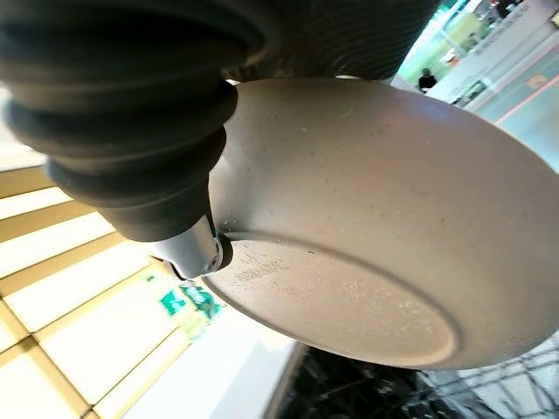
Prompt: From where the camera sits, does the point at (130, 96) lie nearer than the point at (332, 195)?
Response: Yes

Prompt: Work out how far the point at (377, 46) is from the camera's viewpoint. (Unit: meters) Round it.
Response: ~0.10 meters

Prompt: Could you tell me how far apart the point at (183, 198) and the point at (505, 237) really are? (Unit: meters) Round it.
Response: ~0.09 meters

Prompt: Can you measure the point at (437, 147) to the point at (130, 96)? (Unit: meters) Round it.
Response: ~0.08 meters

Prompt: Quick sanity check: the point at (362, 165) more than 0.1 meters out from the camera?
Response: No

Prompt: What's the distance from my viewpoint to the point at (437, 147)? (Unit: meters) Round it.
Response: ~0.08 meters

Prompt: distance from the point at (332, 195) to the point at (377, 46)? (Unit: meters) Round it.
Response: ~0.06 meters

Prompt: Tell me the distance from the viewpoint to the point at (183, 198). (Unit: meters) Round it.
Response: ~0.08 meters

